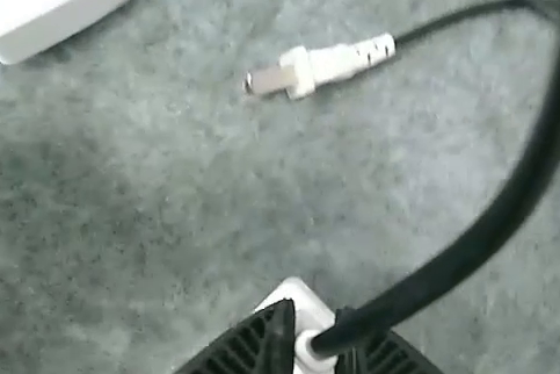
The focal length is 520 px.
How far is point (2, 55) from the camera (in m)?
0.16
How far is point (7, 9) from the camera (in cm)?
15.4
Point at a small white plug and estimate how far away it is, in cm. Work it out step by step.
Pixel: (304, 69)
Endpoints: (249, 93), (388, 35)
Span in pixels = sqrt((388 - 249)^2 + (93 - 35)^2) = 151 px
True span ≈ 5.3 cm
Depth = focal length * true span / span in pixels = 520 * 5.3 / 151 = 18.3 cm
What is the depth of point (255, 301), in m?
0.18
